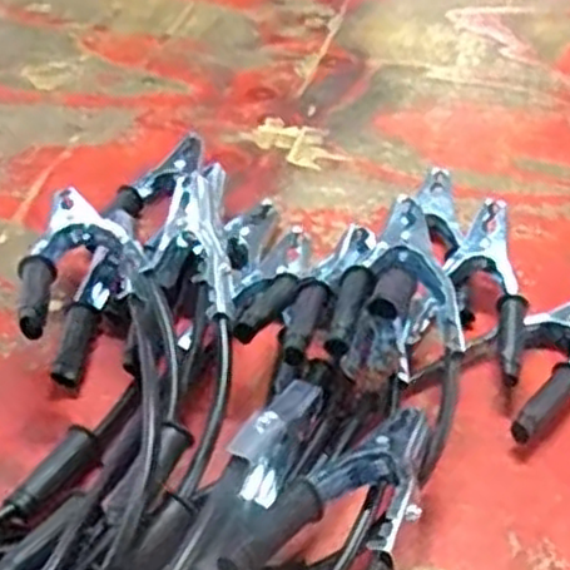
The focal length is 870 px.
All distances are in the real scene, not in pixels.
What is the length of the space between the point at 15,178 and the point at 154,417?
0.364 m

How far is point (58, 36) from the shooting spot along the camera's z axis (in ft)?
3.099

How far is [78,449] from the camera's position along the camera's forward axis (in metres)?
0.508

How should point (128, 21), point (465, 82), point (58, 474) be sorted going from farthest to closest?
point (128, 21) → point (465, 82) → point (58, 474)

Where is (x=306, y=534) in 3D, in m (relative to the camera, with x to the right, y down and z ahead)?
(0.012, 0.140, 0.486)

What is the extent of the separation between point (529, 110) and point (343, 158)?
0.662ft

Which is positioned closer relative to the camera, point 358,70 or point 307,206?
point 307,206

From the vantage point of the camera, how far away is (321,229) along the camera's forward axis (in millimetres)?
685

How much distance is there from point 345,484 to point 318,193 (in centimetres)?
32.5

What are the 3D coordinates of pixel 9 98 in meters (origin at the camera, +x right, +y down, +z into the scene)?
(-0.263, -0.179, 0.843)

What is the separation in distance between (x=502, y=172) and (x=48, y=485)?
1.506 feet

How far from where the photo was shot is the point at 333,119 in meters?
0.810

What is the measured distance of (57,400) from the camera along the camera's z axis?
0.557m

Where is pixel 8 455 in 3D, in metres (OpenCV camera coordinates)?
(-0.167, 0.103, 0.531)

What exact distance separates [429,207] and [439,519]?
0.262 m

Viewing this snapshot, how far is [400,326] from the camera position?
0.544m

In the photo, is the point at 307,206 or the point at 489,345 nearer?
the point at 489,345

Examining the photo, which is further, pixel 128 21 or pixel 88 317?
pixel 128 21

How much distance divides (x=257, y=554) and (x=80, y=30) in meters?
0.712

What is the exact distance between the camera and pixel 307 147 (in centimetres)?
77.4

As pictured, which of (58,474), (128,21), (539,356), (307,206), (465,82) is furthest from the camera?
(128,21)

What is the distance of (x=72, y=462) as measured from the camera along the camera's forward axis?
0.500 m

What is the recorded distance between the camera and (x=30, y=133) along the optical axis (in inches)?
31.23
